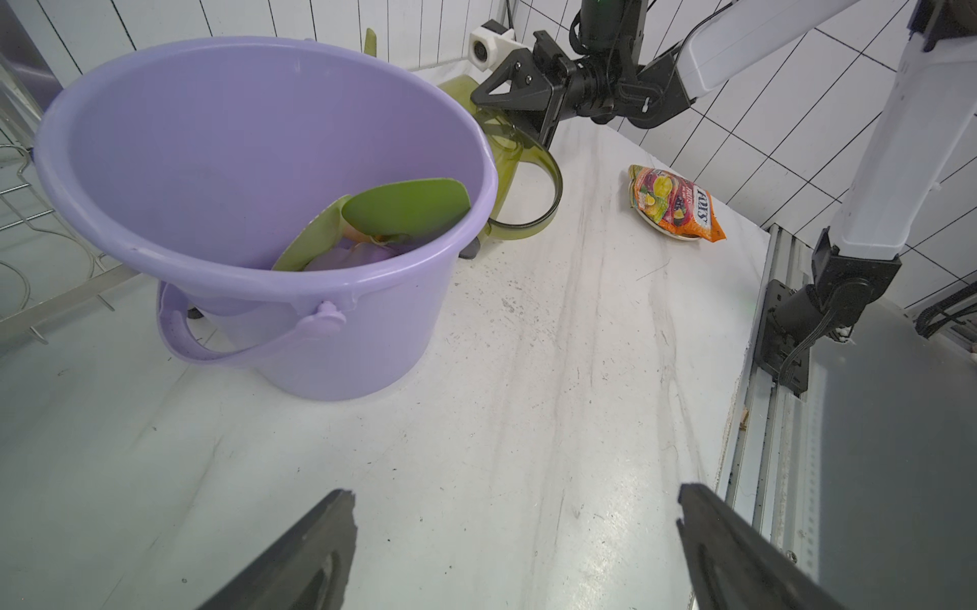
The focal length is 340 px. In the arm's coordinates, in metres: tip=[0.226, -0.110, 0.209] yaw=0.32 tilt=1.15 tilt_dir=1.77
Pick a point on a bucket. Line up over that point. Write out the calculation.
Bucket: at (343, 359)
Going straight down, the gripper lands at: (431, 557)
Offset right in the picture ~ -0.075 m
Offset up in the picture ~ 0.089 m
Picture right, in the arm's axes = (cos(yaw), sin(yaw)) = (cos(0.32), sin(0.32)) = (0.949, 0.315)
Picture up, in the arm's axes = (-sin(yaw), cos(yaw)) = (-0.315, 0.949)
Move = offset right * picture right + offset up * picture up = -0.075 * (0.949, 0.315) + 0.089 * (-0.315, 0.949) = (-0.099, 0.061) m
Target = tip + move = (0.226, -0.110) + (-0.099, 0.061) = (0.127, -0.049) m
Length of the move = sqrt((-0.099)**2 + 0.061**2) = 0.116 m
Already lined up (within 0.02 m)? 0.116 >= 0.02, so no
